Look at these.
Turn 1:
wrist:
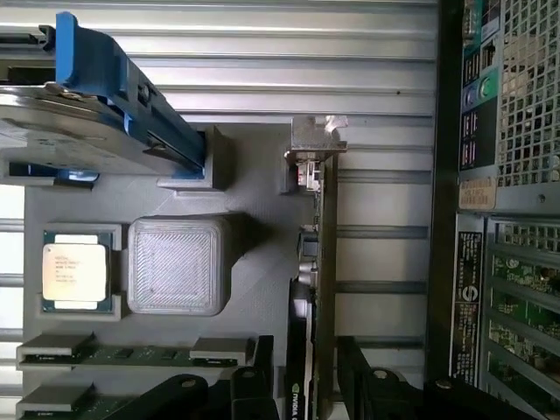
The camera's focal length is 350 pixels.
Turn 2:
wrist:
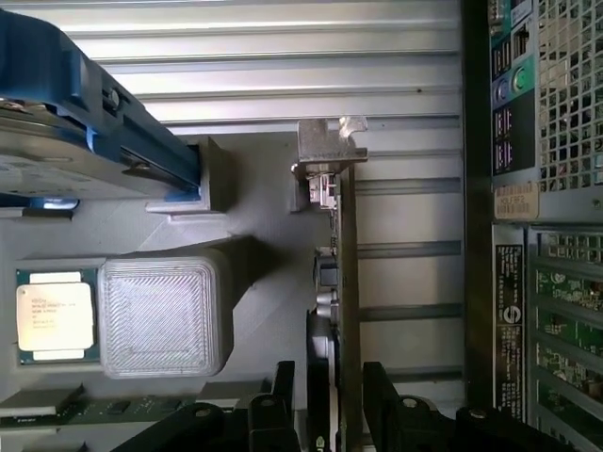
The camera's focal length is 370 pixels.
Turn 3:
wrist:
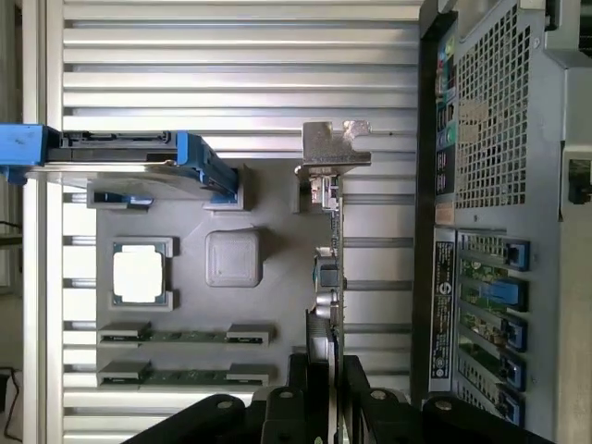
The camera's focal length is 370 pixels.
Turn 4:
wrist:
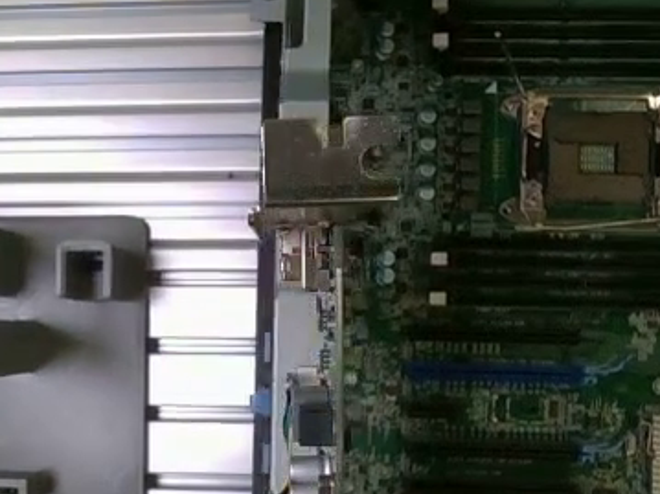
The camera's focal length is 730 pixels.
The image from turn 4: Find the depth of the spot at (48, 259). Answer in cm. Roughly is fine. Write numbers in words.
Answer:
forty centimetres
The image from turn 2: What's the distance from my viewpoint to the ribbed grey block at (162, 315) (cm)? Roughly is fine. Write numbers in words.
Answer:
eight centimetres
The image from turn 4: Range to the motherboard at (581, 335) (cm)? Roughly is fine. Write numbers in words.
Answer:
forty centimetres
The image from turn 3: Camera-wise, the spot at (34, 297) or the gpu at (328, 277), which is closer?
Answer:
the gpu at (328, 277)
